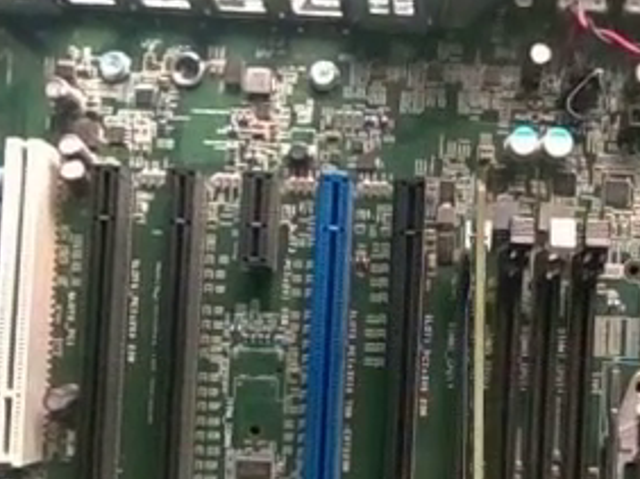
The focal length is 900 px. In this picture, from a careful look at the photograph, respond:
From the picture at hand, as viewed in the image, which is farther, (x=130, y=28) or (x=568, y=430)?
(x=130, y=28)

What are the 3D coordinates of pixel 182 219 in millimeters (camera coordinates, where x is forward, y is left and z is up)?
(247, 36, 5)

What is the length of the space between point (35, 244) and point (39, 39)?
61 mm

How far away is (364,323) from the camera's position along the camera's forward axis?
0.25m

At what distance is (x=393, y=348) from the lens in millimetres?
241

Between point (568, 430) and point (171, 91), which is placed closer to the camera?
point (568, 430)

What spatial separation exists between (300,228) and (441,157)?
1.73 inches

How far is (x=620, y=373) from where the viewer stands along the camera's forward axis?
0.779 feet

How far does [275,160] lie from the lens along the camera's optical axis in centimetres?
25.6

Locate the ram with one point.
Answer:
(480,430)

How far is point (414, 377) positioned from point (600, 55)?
4.10 inches

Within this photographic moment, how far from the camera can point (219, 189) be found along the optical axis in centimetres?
25.7

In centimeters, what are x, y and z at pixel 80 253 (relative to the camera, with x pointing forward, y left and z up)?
(25.9, 6.6, -0.4)

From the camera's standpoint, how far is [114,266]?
0.25 m

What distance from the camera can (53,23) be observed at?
0.878 feet

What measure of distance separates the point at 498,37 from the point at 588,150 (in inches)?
1.61

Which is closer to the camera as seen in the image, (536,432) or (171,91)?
(536,432)

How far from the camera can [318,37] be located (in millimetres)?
260
